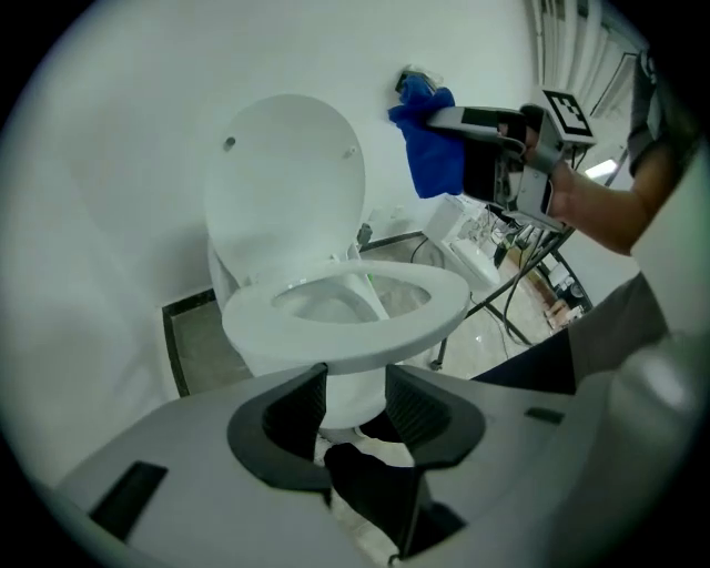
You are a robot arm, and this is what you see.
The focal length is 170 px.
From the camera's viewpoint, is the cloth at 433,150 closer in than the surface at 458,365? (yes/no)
yes
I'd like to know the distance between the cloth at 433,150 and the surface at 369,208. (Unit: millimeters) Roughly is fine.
875 mm
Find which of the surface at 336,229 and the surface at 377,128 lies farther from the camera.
the surface at 377,128
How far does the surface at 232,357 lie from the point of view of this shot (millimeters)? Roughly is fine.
573 mm
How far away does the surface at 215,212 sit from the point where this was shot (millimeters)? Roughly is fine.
235 mm
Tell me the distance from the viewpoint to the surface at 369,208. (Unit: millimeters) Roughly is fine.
947 mm
